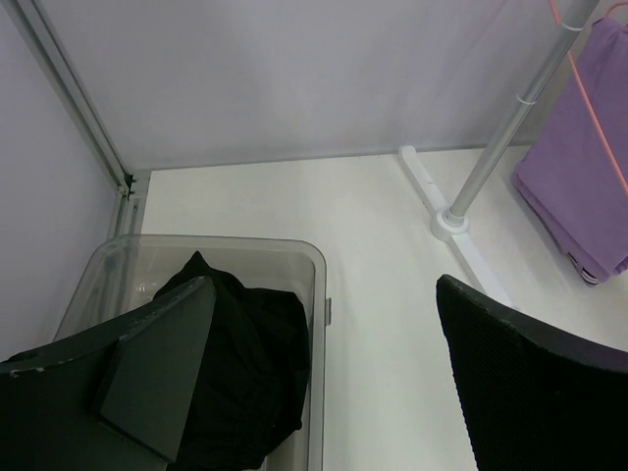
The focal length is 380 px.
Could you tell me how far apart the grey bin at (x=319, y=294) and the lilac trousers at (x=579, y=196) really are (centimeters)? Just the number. 42.3
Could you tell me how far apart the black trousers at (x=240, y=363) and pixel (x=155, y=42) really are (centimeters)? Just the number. 45.7
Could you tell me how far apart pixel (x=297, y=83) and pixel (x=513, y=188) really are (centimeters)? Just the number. 43.4
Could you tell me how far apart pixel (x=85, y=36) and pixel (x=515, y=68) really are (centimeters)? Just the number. 67.8
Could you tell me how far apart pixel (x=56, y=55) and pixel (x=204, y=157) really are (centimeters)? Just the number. 26.7
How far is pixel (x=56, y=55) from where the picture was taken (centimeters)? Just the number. 52.1
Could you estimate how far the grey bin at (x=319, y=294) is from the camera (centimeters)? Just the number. 47.4
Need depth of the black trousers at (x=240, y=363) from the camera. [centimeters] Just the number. 42.9
